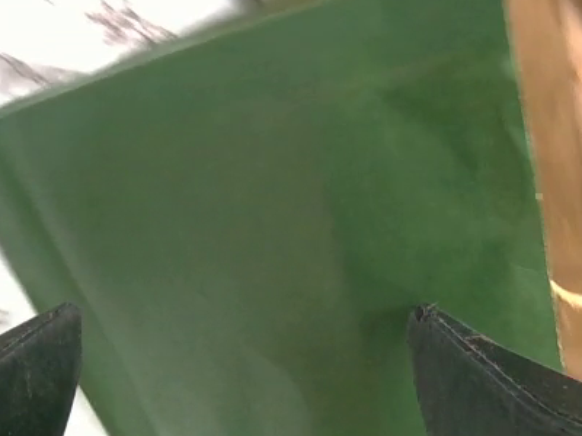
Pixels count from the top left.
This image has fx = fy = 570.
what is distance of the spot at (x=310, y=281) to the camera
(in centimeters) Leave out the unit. 16.8
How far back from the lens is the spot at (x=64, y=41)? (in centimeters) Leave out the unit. 33.6
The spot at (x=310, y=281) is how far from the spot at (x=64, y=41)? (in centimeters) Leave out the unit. 25.1
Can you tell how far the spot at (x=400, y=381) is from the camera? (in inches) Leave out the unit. 6.4
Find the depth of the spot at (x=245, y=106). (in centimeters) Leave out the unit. 15.7
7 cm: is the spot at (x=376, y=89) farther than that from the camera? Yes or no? Yes
